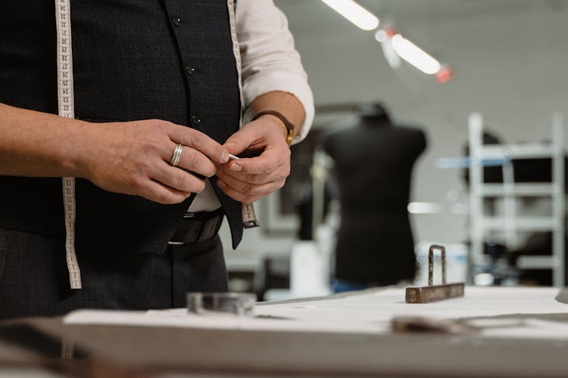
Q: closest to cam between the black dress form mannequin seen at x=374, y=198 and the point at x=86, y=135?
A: the point at x=86, y=135
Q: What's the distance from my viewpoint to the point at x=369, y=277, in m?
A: 4.511 m
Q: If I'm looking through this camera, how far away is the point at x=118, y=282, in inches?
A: 66.7 in
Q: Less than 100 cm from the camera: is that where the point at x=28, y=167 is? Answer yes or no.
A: no
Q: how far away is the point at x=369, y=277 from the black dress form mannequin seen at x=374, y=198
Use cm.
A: 30.7 cm
